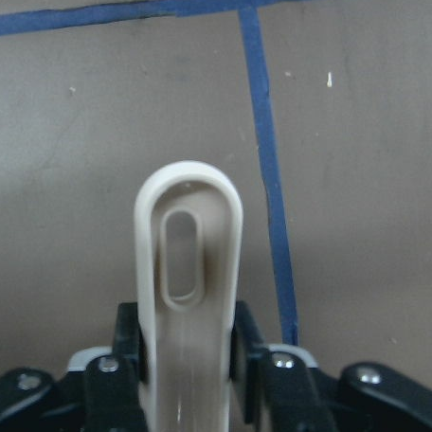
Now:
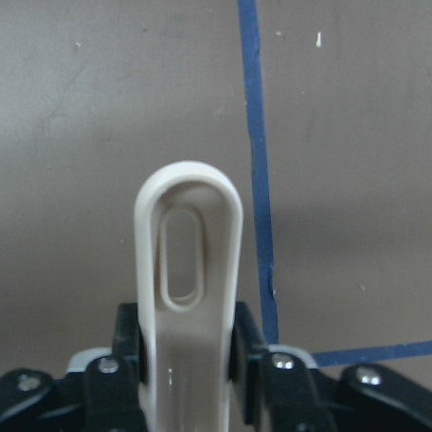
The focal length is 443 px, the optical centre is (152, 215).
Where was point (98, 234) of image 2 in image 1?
[99, 299]
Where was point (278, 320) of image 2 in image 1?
hidden
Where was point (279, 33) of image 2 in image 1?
[288, 74]
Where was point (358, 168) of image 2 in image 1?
[379, 212]
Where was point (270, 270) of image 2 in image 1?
[294, 329]
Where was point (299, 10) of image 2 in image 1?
[308, 50]
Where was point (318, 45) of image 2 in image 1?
[329, 86]
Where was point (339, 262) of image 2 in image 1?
[367, 316]
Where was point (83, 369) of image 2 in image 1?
on the gripper
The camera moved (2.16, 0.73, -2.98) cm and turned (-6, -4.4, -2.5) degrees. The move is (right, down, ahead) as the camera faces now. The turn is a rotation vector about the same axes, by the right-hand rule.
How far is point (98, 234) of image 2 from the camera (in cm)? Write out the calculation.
In image 1: (99, 299)
Lens distortion: small
With the camera's turn undone = (99, 299) rotated by (6, 4.4, 2.5) degrees = (131, 250)
Disparity in x = 131 - 98 = 33 px
Pixels from centre = 131 - 152 = -21 px
Depth = (focal length × move right - pixels from centre × move ahead) / disparity = (443 × 2.16 - (-21) × (-2.98)) / 33 = (956.88 - 62.58) / 33 = 894.3 / 33 = 27.1 cm
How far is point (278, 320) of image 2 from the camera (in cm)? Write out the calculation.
In image 1: hidden, so can't triangulate
Depth ≈ 27.5 cm
